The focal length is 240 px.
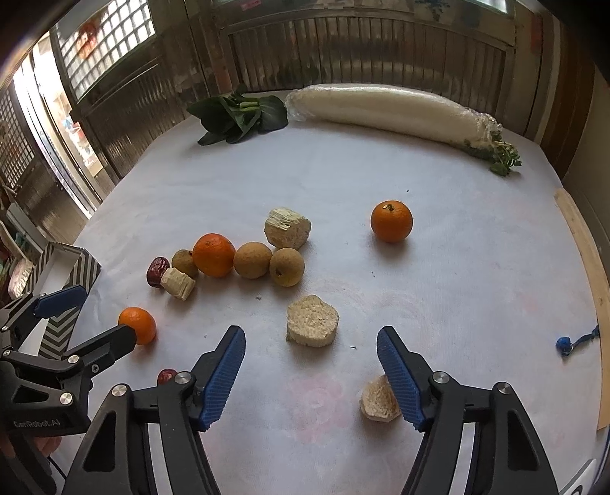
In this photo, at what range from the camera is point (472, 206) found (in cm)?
19.2

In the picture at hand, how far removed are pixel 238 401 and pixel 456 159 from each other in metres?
0.34

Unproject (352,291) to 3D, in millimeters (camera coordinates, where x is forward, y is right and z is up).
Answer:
(156, 32, -30)

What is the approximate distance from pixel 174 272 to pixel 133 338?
6.1 cm

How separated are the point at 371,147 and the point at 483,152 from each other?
0.16 m

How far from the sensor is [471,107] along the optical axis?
359 mm

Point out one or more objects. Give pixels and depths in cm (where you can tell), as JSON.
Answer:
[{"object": "blue-tipped cord", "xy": [564, 345]}, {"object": "wooden strip", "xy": [588, 266]}, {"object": "pale chunk", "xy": [312, 321], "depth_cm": 13.0}]

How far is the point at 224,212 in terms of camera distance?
0.737ft

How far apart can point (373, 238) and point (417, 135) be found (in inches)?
8.00

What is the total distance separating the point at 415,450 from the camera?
0.09 metres

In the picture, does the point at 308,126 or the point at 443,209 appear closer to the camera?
the point at 443,209

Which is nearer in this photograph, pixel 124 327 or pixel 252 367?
pixel 124 327

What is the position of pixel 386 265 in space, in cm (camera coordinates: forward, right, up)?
(16.5, 5.9, -1.2)

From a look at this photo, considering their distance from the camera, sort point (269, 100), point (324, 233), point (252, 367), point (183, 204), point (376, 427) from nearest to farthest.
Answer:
point (376, 427) → point (252, 367) → point (324, 233) → point (183, 204) → point (269, 100)

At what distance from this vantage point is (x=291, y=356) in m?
0.13

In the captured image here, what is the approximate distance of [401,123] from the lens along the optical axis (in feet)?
0.88

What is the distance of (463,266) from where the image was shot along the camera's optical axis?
6.10 inches

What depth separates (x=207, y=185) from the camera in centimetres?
26.4
